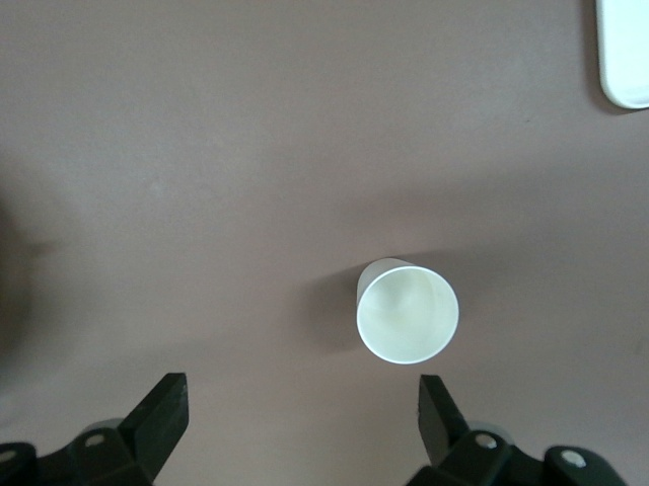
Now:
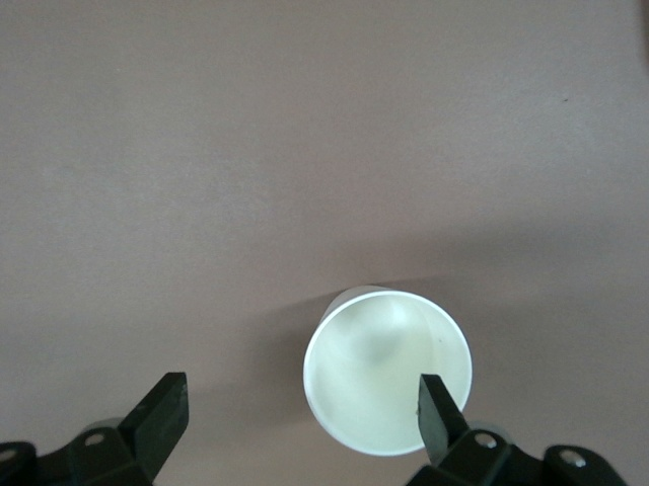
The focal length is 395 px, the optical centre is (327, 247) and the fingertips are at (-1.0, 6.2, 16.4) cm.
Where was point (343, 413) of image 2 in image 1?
[378, 341]
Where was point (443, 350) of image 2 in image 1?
[442, 301]
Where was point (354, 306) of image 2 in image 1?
[381, 279]
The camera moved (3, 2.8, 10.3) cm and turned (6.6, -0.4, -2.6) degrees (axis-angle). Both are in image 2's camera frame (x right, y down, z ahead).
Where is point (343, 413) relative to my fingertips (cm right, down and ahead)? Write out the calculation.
Match in image 1: (378, 341)
Lens distortion: small
Corrected for the turn = (378, 341) rotated by (-6.6, 0.4, 2.6) degrees = (377, 393)
Shift in x = 377 - 343 = 34 px
Pixels from centre = 377 - 327 = 50 px
Depth = (focal length * move right - pixels from centre * move ahead) / shift = (395 * 3 - 50 * 10.3) / 34 = (1185 - 515) / 34 = 670 / 34 = 19.7 cm
Right of the camera = (x - centre x) * depth / focal length = (343 - 327) * 19.7 / 395 = 0.8 cm
Down from the camera = (y - centre y) * depth / focal length = (413 - 247) * 19.7 / 395 = 8.3 cm
Offset = (right, down, depth) - fingertips = (0.8, 8.3, 19.7) - (-1.0, 6.2, 16.4) = (1.8, 2.1, 3.3) cm
Would closing now pinch that exact spot? no
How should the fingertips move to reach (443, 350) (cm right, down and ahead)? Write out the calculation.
Match in image 1: (442, 301)
Lens distortion: small
Corrected for the turn = (442, 301) rotated by (-6.6, 0.4, 2.6) degrees = (444, 354)
Shift in y = 354 - 350 = 4 px, too small to triangulate
Depth by eye ~ 21.0 cm
Right of the camera = (x - centre x) * depth / focal length = (443 - 327) * 21.0 / 395 = 6.2 cm
Down from the camera = (y - centre y) * depth / focal length = (350 - 247) * 21.0 / 395 = 5.5 cm
Offset = (right, down, depth) - fingertips = (6.2, 5.5, 21.0) - (-1.0, 6.2, 16.4) = (7.2, -0.7, 4.6) cm
Would closing now pinch that exact spot? no
